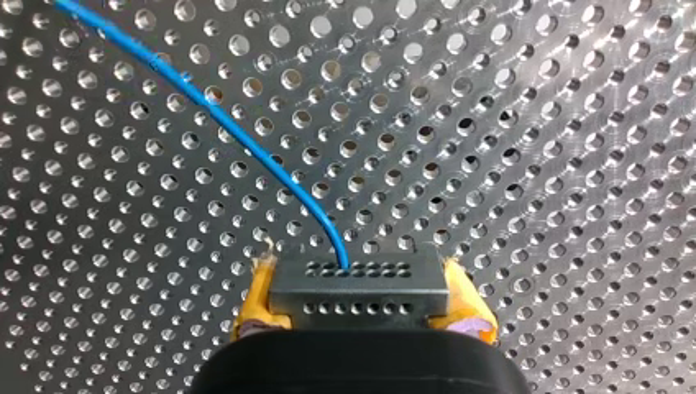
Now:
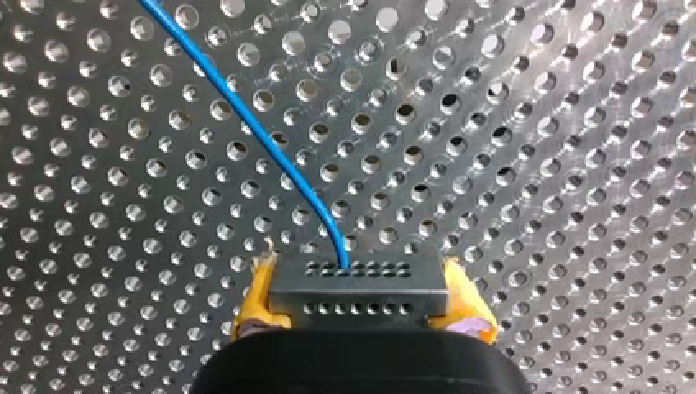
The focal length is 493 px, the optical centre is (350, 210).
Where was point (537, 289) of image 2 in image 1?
[540, 296]
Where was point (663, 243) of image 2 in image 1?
[656, 257]
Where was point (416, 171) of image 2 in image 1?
[433, 185]
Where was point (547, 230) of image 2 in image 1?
[550, 242]
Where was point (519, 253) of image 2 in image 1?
[524, 262]
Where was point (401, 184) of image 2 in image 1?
[420, 196]
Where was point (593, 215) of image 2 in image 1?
[592, 230]
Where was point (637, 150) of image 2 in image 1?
[632, 172]
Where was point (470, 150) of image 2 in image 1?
[482, 167]
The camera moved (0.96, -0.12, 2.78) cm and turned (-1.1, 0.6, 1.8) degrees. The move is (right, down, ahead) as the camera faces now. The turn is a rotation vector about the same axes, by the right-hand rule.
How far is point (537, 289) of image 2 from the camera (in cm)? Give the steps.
In image 1: (540, 296)
Lens distortion: small
Without the rotation = (540, 296) rotated by (1.1, -0.6, -1.8) degrees = (536, 280)
Shift in y = 280 − 289 = -9 px, too small to triangulate
Depth ≈ 26.7 cm
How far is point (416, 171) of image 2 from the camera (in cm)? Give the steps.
In image 1: (433, 185)
Lens distortion: small
Without the rotation = (433, 185) rotated by (1.1, -0.6, -1.8) degrees = (427, 173)
Shift in x = 427 − 416 = 11 px
Pixels from centre = 427 − 350 = 77 px
Depth = (focal length × move right − pixels from centre × move ahead) / shift = (493 × 0.96 − 77 × 2.78) / 11 = (473.28 − 214.06) / 11 = 259.22 / 11 = 23.6 cm
